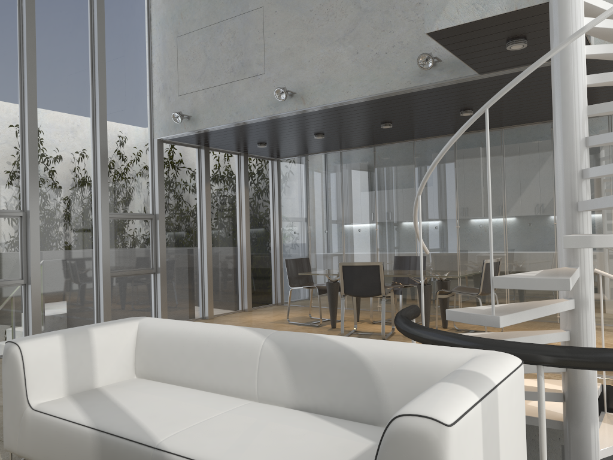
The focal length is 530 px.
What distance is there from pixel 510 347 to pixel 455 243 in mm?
5472

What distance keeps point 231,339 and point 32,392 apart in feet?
3.57

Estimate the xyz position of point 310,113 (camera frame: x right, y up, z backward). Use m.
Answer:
(0.05, 1.38, -6.29)

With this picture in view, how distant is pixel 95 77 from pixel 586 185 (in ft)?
19.5

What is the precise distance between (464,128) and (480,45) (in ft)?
5.50

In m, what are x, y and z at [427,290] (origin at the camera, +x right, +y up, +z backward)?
(1.44, -0.72, -6.32)

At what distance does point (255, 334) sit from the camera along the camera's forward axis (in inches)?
115

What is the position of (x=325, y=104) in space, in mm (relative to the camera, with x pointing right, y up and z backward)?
(209, 1393, -5896)

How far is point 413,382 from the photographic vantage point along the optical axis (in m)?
2.30

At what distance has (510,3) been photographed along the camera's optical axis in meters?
3.55

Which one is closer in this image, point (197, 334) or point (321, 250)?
point (197, 334)

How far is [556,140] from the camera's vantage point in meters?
3.37

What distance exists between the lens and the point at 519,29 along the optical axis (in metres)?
3.85

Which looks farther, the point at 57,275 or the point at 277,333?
the point at 57,275

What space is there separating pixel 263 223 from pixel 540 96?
17.1 ft

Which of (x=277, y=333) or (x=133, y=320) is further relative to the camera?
(x=133, y=320)

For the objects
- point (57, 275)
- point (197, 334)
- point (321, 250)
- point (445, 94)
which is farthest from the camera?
point (321, 250)

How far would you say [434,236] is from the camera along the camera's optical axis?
26.4 feet

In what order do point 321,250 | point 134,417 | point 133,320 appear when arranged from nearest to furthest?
point 134,417 < point 133,320 < point 321,250

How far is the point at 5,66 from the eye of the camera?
19.6 feet

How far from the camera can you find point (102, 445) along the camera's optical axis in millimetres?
2421

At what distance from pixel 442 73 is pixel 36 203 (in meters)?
4.67

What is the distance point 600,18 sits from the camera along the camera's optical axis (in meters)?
2.44
